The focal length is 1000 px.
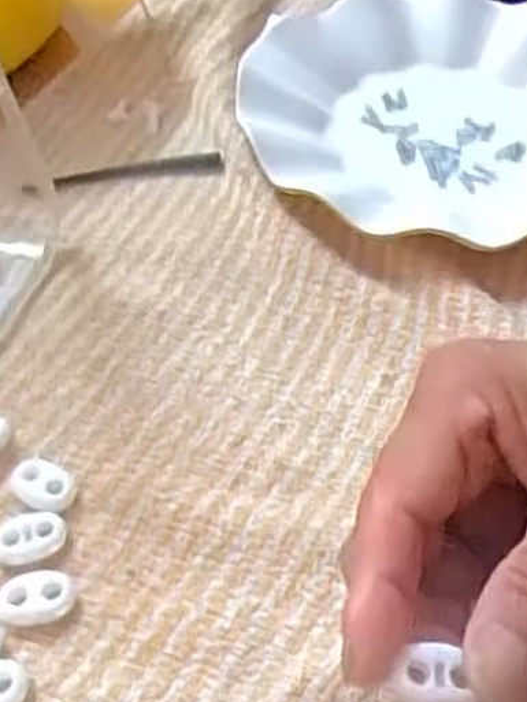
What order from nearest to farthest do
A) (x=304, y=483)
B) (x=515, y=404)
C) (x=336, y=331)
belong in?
(x=515, y=404), (x=304, y=483), (x=336, y=331)

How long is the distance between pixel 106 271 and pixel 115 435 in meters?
0.079

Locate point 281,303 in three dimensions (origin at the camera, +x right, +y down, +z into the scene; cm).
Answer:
(0.7, -1.9, 39.1)

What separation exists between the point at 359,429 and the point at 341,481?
22 millimetres

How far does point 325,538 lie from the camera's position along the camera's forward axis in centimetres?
32.6

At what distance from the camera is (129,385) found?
0.369 metres

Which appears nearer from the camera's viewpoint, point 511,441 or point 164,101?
point 511,441

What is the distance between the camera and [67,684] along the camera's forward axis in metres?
0.301

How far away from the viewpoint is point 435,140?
1.459 ft

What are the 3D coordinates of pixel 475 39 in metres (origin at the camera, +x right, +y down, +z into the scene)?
(0.107, -0.157, 0.490)

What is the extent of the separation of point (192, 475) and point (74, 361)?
68mm

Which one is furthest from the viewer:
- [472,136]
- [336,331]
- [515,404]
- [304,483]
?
[472,136]

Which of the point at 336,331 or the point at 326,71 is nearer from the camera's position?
the point at 336,331

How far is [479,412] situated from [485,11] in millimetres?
310

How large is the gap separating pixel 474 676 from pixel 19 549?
0.492 ft

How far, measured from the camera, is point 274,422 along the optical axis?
357mm

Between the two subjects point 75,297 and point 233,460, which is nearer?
point 233,460

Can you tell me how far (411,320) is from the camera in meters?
0.382

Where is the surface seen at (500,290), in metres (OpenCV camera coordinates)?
(0.092, -0.023, 0.386)

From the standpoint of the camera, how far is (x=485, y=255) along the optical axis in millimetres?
381

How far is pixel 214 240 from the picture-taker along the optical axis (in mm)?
415

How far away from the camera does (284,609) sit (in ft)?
1.028
